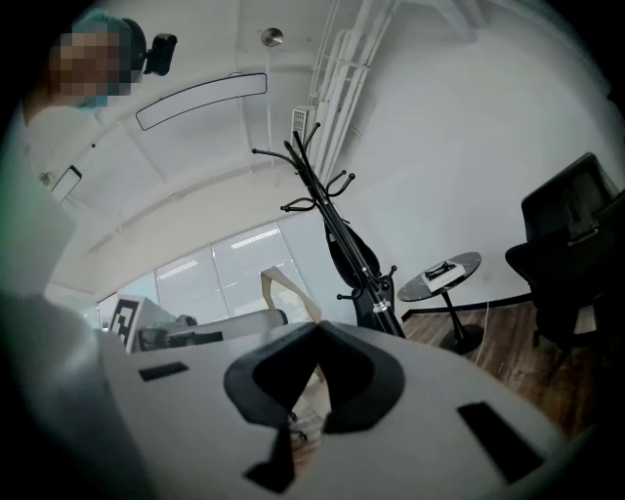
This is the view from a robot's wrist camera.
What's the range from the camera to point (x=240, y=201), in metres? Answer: 2.261 metres
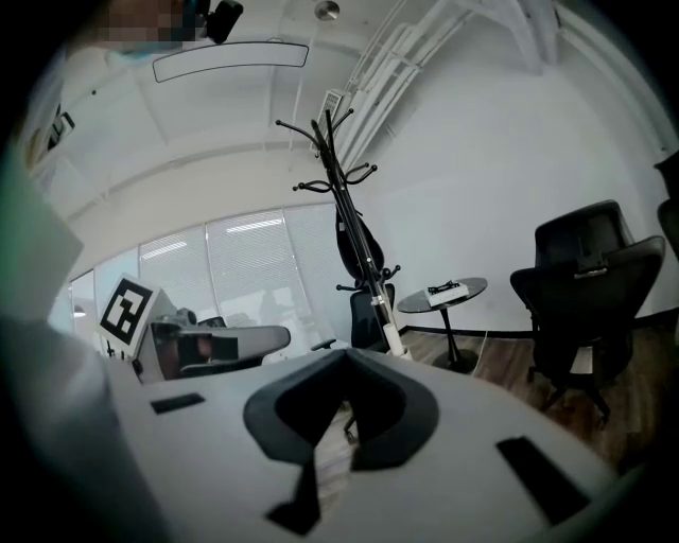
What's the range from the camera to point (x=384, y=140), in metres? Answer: 1.866 metres
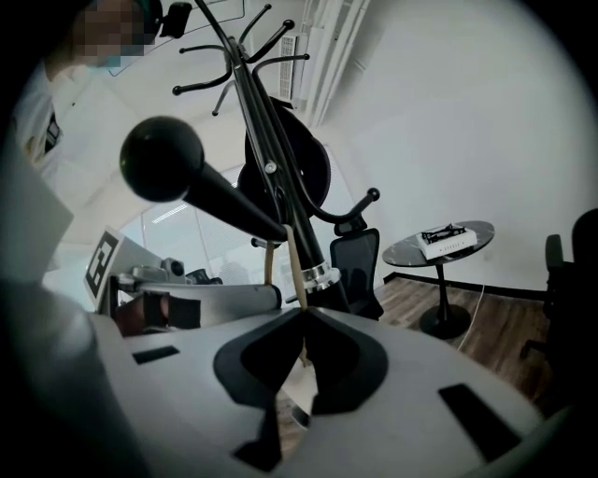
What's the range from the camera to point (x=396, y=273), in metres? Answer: 1.911 metres
